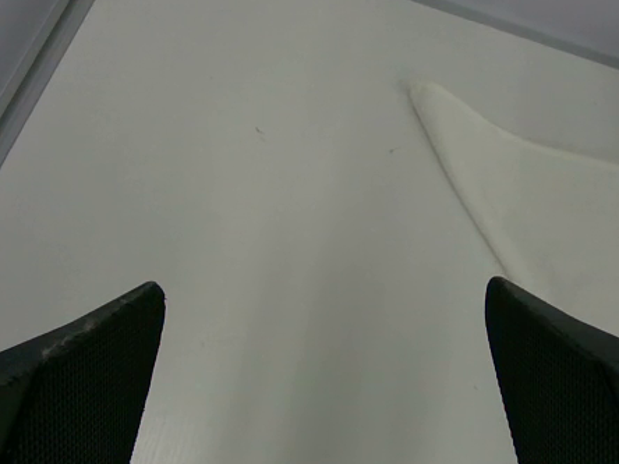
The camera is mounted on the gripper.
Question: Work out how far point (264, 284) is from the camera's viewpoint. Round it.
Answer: ~46 centimetres

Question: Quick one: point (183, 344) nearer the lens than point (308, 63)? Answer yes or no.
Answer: yes

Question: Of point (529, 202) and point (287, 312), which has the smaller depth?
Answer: point (287, 312)

